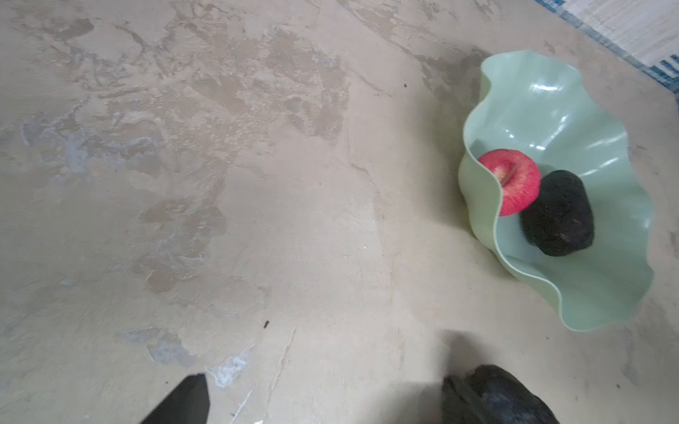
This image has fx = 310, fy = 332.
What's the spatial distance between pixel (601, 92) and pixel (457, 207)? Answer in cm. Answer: 38.0
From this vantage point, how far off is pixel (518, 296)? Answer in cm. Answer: 29.7
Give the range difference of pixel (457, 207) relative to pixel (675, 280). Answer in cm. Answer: -15.2
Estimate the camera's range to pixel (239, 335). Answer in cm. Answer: 18.2
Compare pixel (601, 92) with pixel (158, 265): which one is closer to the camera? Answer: pixel (158, 265)
